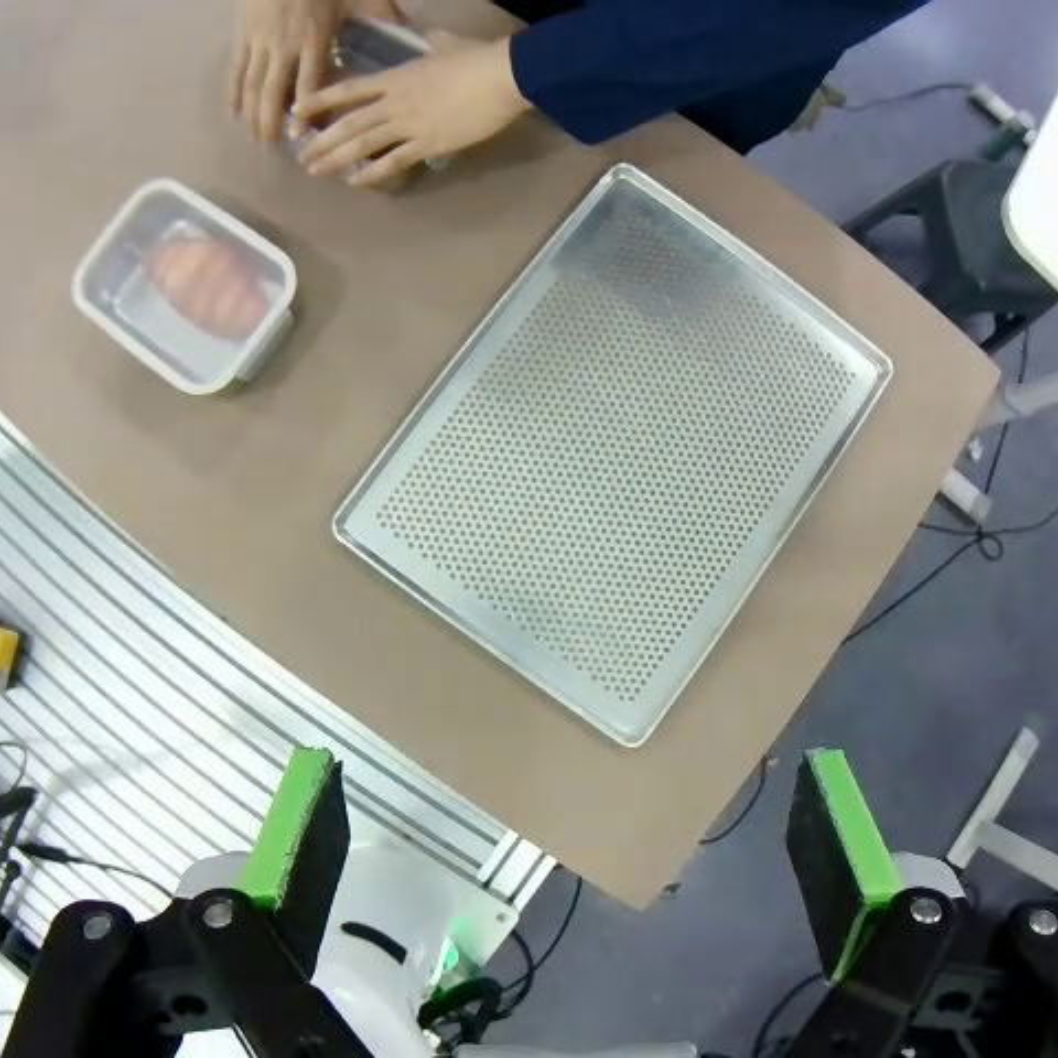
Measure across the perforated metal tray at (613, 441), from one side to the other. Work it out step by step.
Real size ≈ 30.9 cm
Opposite edges: (467, 339), (769, 561)
Apparent size = sqrt((769 - 467)^2 + (561 - 339)^2) = 375 px
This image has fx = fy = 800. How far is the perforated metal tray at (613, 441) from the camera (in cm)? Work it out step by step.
Depth = focal length * real size / apparent size = 800 * 30.9 / 375 = 65.9 cm
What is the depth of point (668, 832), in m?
0.635
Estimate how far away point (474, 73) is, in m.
0.525
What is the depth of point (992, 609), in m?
1.607
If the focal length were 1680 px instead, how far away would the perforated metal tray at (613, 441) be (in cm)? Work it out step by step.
Depth = focal length * real size / apparent size = 1680 * 30.9 / 375 = 138.4 cm
